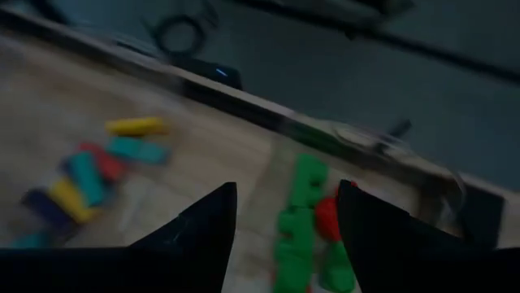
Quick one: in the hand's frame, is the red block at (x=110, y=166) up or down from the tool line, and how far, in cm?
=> Down 8.8 cm
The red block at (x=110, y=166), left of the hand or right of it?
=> Left
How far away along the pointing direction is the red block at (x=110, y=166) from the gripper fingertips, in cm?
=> 21.6 cm
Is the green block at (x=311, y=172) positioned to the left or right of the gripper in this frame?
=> Right
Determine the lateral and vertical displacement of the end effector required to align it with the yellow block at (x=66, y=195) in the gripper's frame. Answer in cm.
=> Left 26.3 cm and down 11.9 cm
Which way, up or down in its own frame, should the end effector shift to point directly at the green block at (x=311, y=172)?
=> Down
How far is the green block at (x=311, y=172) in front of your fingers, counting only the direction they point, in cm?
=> 18.1 cm
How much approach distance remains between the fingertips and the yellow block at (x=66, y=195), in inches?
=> 7.6 in
